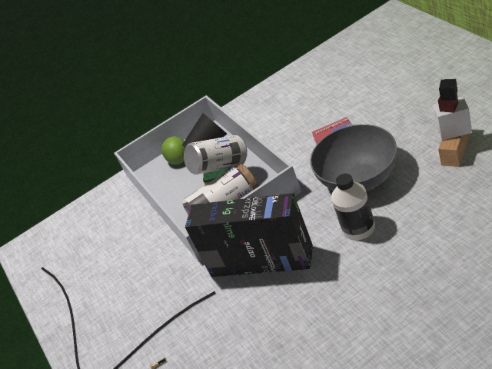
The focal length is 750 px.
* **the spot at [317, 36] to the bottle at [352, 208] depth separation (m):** 1.9
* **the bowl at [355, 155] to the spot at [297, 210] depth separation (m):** 0.2
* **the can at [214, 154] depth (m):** 1.5
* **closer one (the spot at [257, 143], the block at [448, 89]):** block at [448, 89]
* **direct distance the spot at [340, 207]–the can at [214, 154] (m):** 0.3
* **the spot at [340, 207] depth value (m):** 1.4
